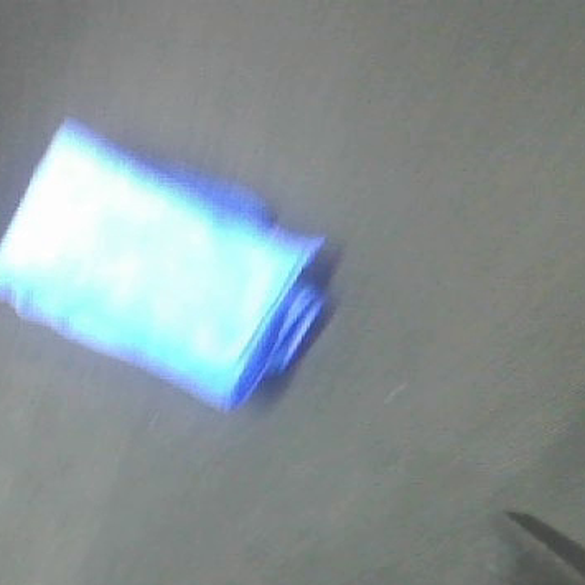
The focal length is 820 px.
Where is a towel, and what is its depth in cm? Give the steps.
Location: (152, 304)
Edge pixels: (20, 203), (311, 336)
Apparent size = sqrt((311 - 20)**2 + (336 - 203)**2) = 320 px
Real size ~ 20.3 cm
Distance from the camera = focal length * real size / apparent size = 820 * 20.3 / 320 = 52.0 cm
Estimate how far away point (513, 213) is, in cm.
48.5
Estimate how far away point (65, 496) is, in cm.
51.1
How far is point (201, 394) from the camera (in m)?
0.505
